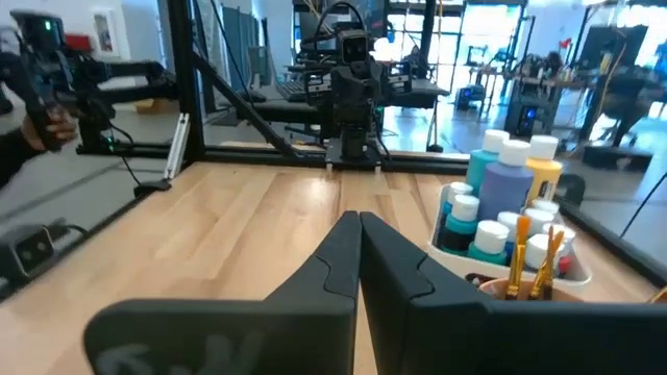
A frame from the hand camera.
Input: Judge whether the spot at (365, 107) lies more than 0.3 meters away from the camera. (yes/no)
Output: yes
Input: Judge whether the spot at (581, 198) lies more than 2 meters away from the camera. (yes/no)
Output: no
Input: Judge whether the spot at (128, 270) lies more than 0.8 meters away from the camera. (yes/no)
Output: no
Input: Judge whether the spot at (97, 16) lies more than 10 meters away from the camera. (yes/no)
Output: no
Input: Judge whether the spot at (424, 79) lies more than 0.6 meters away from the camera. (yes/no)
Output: yes
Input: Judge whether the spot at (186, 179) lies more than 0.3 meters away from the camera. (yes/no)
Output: yes
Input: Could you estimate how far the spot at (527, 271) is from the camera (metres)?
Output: approximately 0.295 meters
